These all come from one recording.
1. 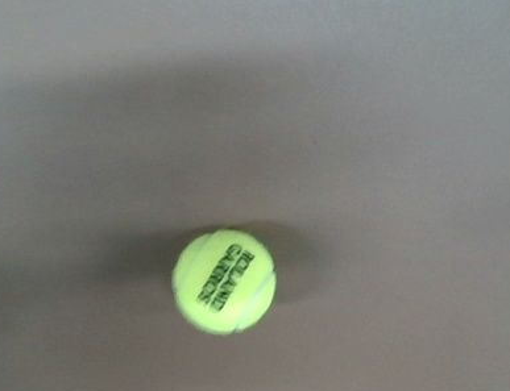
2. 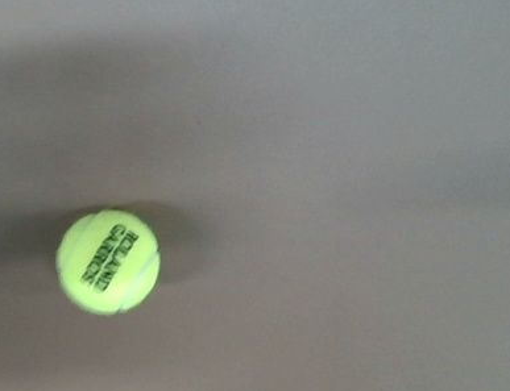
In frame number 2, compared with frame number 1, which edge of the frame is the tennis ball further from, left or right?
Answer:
Right
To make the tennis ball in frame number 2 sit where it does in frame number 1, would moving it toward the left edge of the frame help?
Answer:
No
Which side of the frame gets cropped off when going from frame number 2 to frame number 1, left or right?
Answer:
Right
